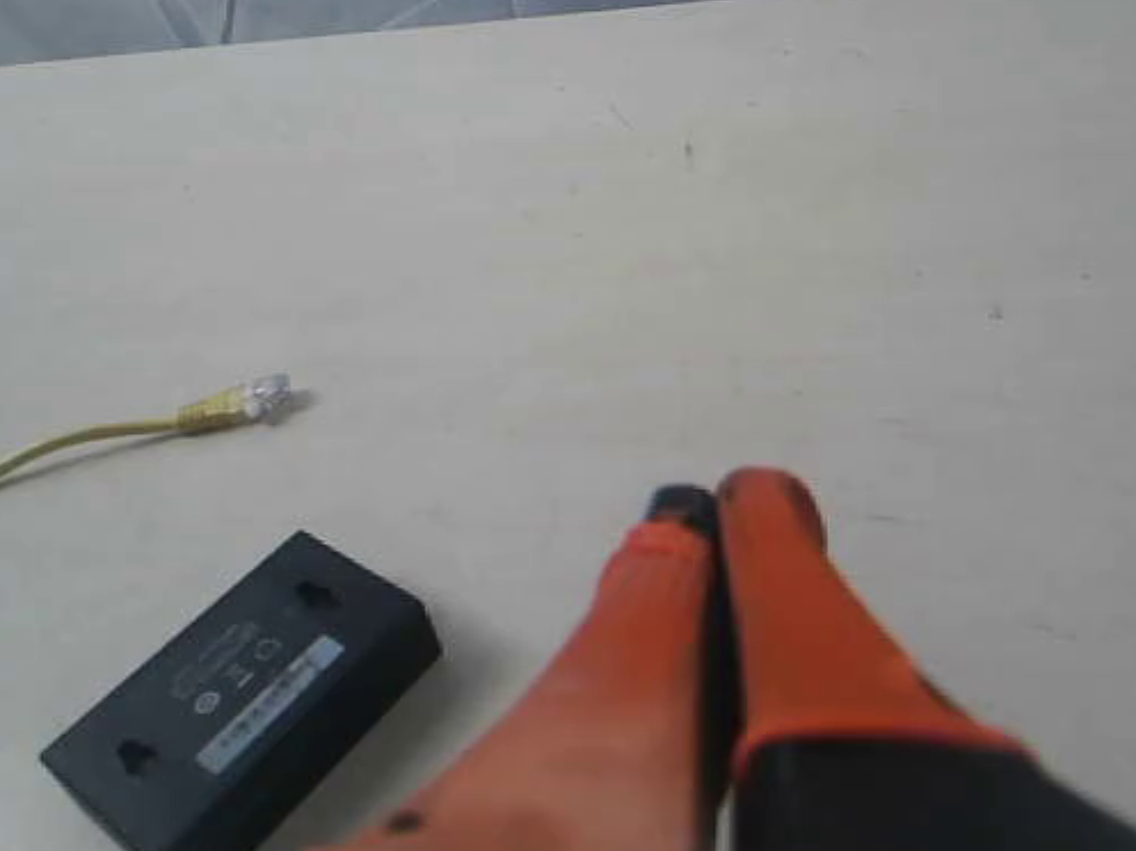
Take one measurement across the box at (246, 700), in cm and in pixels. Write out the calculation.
True size ~ 5.5 cm
Edges: (179, 633), (323, 777)
Size in the image = sqrt((323 - 179)**2 + (777 - 633)**2) = 204 px
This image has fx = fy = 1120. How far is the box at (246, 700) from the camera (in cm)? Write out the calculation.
Distance = focal length * true size / size in the image = 1120 * 5.5 / 204 = 30.2 cm
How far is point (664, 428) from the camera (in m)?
0.383
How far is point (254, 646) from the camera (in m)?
0.301
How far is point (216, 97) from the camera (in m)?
0.630
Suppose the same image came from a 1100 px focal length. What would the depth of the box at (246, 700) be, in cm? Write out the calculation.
Distance = focal length * true size / size in the image = 1100 * 5.5 / 204 = 29.7 cm
